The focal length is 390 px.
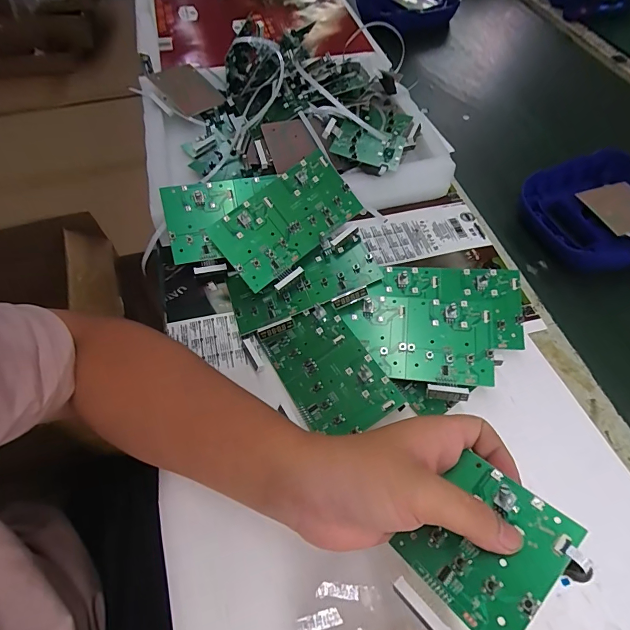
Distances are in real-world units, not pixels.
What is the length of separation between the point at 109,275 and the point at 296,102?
35.4 cm

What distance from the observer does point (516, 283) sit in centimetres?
37.4

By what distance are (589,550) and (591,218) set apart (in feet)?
1.198

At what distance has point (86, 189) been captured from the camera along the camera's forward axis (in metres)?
0.759

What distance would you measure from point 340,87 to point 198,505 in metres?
0.492

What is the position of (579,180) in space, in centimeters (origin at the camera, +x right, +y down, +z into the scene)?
(34.5, -17.5, 50.7)

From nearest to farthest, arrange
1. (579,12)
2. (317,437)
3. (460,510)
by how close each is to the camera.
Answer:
(460,510)
(317,437)
(579,12)

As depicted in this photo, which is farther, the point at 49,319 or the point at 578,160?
the point at 578,160

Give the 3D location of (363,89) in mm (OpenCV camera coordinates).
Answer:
(63, -296, 509)

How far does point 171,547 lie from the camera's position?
0.291 m

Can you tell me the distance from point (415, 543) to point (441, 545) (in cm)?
1.5

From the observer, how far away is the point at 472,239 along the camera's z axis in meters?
0.457

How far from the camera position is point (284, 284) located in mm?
392

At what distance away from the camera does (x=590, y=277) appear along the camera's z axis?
0.427 m

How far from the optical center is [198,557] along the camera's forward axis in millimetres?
290

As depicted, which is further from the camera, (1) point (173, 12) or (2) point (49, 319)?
(1) point (173, 12)

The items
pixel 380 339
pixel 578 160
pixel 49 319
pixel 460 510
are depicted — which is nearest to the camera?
pixel 460 510

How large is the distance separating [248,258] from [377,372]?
0.558ft

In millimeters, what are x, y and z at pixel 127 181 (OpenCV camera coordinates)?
(-368, -262, 762)

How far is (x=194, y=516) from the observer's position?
30.1cm

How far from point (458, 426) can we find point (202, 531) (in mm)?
207

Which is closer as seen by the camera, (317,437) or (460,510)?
(460,510)

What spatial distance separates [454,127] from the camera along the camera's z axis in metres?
0.603
